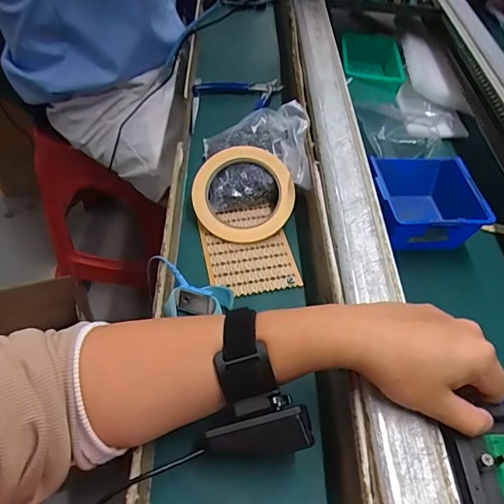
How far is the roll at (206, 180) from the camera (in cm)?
46.7
